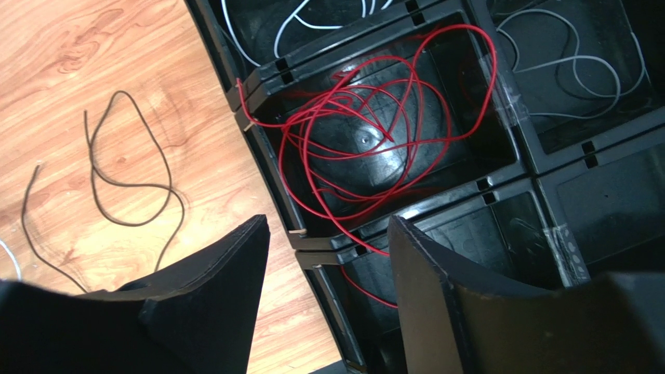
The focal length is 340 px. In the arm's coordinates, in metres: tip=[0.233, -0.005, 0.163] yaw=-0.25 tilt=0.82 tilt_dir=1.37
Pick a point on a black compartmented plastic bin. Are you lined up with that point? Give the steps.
Black compartmented plastic bin: pixel (603, 194)
Spot straight below the gripper: (338, 193)
Error right in the image ~ 0.228 m
Error up in the image ~ -0.001 m
Image right, in the arm's axes = (cos(yaw), sin(yaw)) = (cos(-0.25), sin(-0.25)) = (0.969, -0.247)
Image up, in the arm's axes = (-sin(yaw), cos(yaw)) = (0.247, 0.969)
Move = error right * image right + error up * image up = 0.228 * (0.969, -0.247) + (-0.001) * (0.247, 0.969) = (0.221, -0.057) m
Target = tip + move = (0.233, -0.005) + (0.221, -0.057) = (0.454, -0.062) m
Length of the move = sqrt(0.221**2 + (-0.057)**2) = 0.228 m
Lined up (within 0.02 m)? 0.228 >= 0.02, so no
